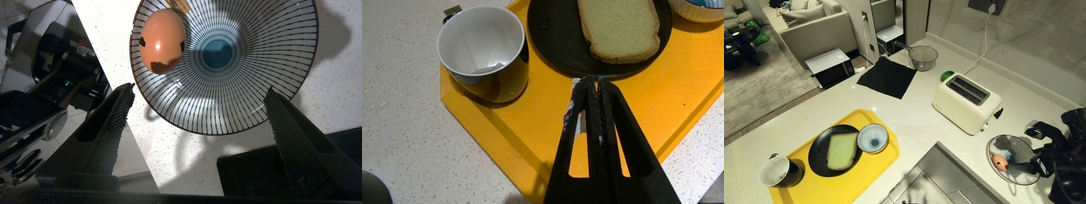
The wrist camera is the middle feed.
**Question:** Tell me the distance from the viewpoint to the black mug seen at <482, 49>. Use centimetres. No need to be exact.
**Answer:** 37 centimetres

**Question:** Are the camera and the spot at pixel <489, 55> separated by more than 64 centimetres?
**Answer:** No

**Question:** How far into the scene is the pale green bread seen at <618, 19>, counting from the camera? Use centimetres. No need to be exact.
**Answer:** 39 centimetres

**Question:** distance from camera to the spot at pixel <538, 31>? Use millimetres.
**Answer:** 406 millimetres

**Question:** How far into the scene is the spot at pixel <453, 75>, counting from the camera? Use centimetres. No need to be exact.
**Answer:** 30 centimetres

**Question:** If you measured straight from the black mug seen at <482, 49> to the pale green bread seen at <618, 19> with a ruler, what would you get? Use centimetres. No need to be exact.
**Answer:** 19 centimetres

